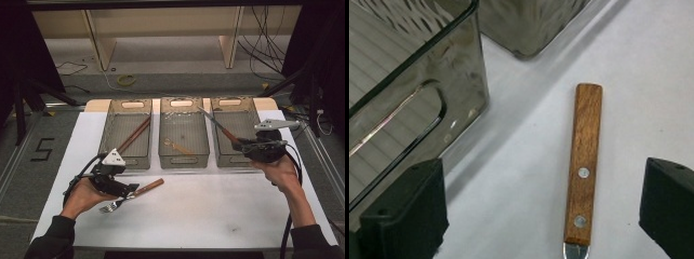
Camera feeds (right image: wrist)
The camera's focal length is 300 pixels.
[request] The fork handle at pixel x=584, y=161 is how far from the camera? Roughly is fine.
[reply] ~6 inches
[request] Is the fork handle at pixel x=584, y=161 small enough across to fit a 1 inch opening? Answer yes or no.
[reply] yes
